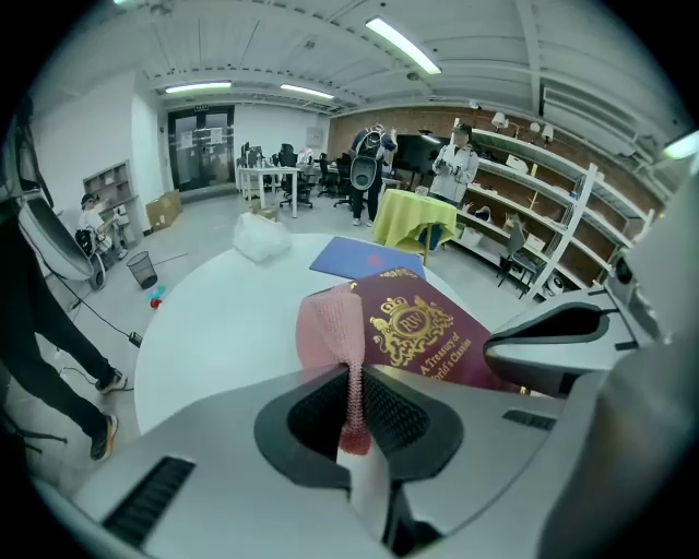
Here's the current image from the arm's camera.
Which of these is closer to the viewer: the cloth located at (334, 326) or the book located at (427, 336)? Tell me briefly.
It looks like the cloth is nearer.
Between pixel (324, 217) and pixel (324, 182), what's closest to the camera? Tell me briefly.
Looks like pixel (324, 217).
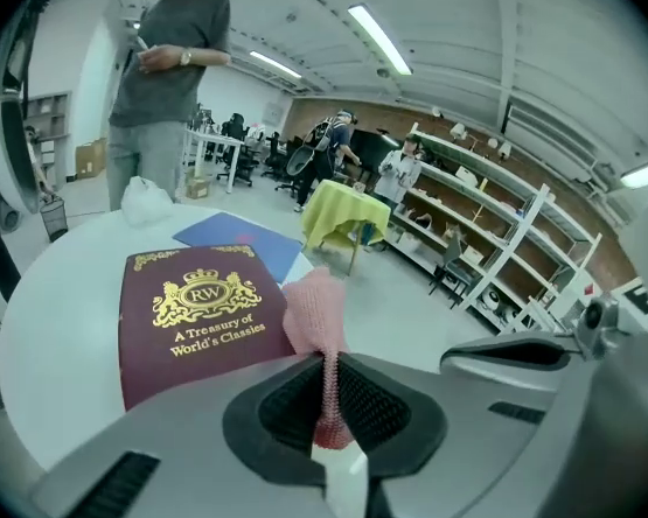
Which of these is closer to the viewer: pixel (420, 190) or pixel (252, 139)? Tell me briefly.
It looks like pixel (420, 190) is nearer.
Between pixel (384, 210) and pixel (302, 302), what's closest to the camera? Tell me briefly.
Looks like pixel (302, 302).
